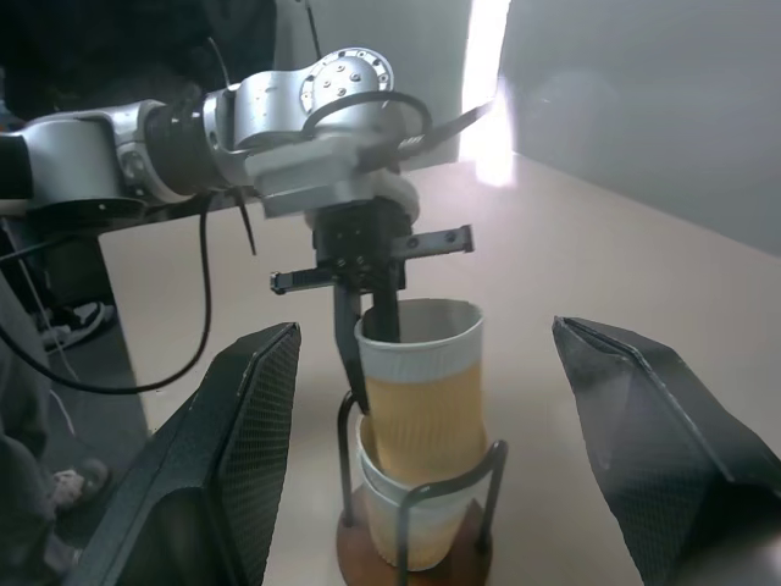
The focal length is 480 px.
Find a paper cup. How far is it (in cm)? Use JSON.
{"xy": [424, 391], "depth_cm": 22.2}
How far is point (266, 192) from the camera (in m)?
0.242
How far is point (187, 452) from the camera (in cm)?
6.2
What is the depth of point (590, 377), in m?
0.087
